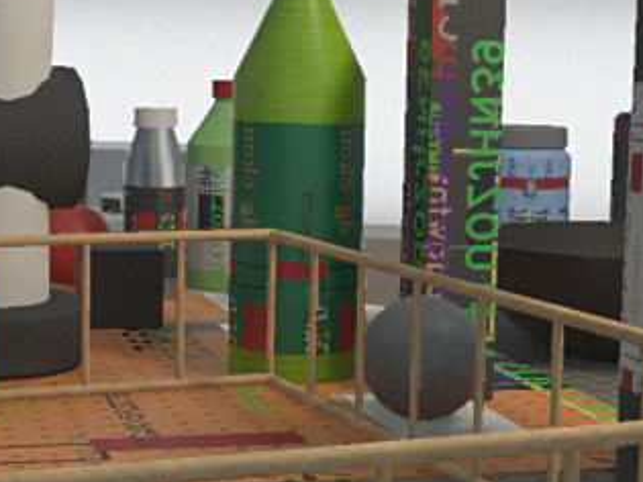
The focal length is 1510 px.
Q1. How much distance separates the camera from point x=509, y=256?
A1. approximately 828 mm

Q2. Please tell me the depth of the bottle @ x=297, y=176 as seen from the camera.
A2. approximately 751 mm

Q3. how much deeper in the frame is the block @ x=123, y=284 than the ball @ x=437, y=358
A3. approximately 238 mm

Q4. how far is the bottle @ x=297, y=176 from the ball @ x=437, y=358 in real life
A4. approximately 134 mm

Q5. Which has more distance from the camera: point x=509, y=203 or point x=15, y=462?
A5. point x=509, y=203

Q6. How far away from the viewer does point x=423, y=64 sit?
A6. approximately 726 mm

